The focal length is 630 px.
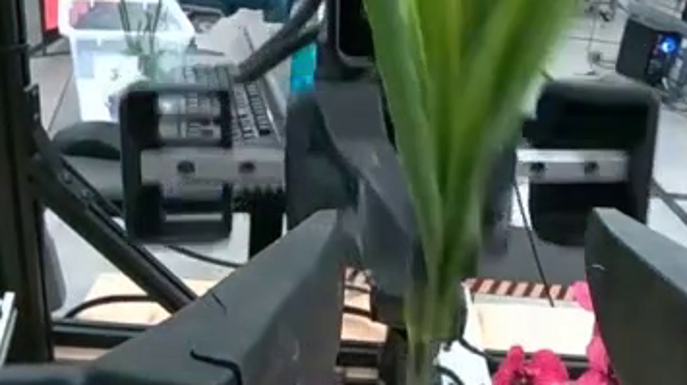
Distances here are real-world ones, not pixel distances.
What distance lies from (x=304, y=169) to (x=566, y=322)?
2.081ft

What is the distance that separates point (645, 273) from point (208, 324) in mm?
56

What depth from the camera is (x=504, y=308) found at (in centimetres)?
76.1

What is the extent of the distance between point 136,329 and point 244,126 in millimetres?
519

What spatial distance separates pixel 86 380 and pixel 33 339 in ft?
2.058

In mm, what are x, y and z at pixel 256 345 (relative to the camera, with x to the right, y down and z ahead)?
(-9, 15, 67)

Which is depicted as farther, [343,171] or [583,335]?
[583,335]

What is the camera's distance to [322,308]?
0.302 feet

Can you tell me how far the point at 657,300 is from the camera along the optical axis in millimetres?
79

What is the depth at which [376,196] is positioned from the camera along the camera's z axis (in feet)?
0.584

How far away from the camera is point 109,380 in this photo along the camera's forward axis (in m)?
0.042

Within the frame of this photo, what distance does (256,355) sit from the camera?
0.221 ft

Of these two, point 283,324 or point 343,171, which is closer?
point 283,324

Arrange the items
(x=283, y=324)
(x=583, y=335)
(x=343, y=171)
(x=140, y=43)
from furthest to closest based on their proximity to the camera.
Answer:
(x=140, y=43) → (x=583, y=335) → (x=343, y=171) → (x=283, y=324)

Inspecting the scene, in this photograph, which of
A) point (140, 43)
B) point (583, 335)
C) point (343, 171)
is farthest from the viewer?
point (140, 43)

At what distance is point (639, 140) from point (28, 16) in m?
0.456

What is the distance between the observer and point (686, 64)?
14.677 feet

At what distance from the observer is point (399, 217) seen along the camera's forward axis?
0.170 meters

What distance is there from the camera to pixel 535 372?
0.796ft

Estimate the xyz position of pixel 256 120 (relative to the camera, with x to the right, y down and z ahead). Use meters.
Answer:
(-0.029, -0.025, 0.217)

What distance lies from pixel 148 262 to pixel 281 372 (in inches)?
20.38

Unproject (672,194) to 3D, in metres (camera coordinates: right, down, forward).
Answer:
(1.724, 0.015, 3.125)
